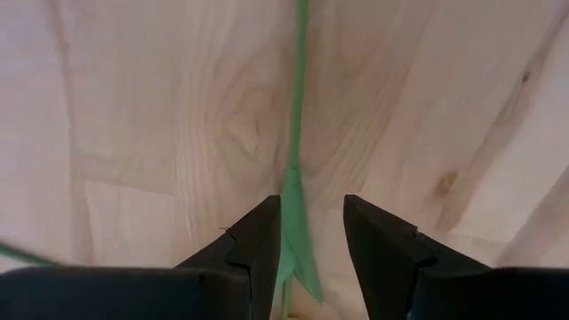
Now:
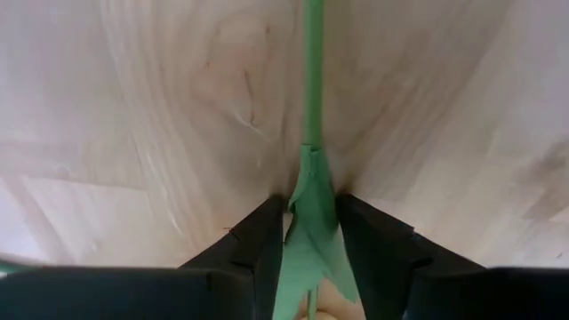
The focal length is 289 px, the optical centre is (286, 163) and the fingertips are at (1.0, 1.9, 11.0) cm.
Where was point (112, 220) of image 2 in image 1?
[140, 222]
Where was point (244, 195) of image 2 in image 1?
[244, 204]
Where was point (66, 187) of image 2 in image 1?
[115, 191]
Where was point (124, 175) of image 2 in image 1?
[161, 183]
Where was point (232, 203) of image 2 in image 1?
[234, 210]
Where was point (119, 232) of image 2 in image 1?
[142, 233]
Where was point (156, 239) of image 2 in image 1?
[170, 242]
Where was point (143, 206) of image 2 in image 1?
[169, 210]
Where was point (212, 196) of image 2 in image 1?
[220, 206]
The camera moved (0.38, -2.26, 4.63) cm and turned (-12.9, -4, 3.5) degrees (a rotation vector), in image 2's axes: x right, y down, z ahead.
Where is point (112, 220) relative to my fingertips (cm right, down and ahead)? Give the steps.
Match in image 1: (140, 222)
Lens distortion: small
Without the rotation = (140, 222) rotated by (12.9, 4, -3.5) degrees = (169, 163)
Parallax in x = 169 - 112 = 57 px
Pixels from centre = 169 - 286 = -117 px
Depth = (focal length * move right - pixels from centre * move ahead) / parallax = (289 * 0.38 - (-117) * 4.63) / 57 = (109.82 - (-541.71)) / 57 = 651.53 / 57 = 11.4 cm
Right of the camera = (x - centre x) * depth / focal length = (112 - 286) * 11.4 / 289 = -6.9 cm
Down from the camera = (y - centre y) * depth / focal length = (220 - 163) * 11.4 / 289 = 2.2 cm
From the fingertips = (right, down, depth) - fingertips = (-6.9, 2.2, 11.4) - (1.0, 1.9, 11.0) = (-7.9, 0.3, 0.4) cm
Would closing now pinch that exact spot? no
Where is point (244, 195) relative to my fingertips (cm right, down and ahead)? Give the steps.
Match in image 1: (244, 204)
Lens distortion: small
Without the rotation = (244, 204) rotated by (12.9, 4, -3.5) degrees = (265, 140)
Parallax in y = 140 - 195 = -55 px
Pixels from centre = 140 - 163 = -23 px
Depth = (focal length * move down - pixels from centre * move ahead) / parallax = (289 * (-2.26) - (-23) * 4.63) / (-55) = (-653.14 - (-106.49)) / (-55) = -546.65 / (-55) = 9.9 cm
Right of the camera = (x - centre x) * depth / focal length = (244 - 286) * 9.9 / 289 = -1.4 cm
Down from the camera = (y - centre y) * depth / focal length = (195 - 163) * 9.9 / 289 = 1.1 cm
From the fingertips = (right, down, depth) - fingertips = (-1.4, 1.1, 9.9) - (1.0, 1.9, 11.0) = (-2.4, -0.8, -1.1) cm
Would closing now pinch that exact spot? maybe
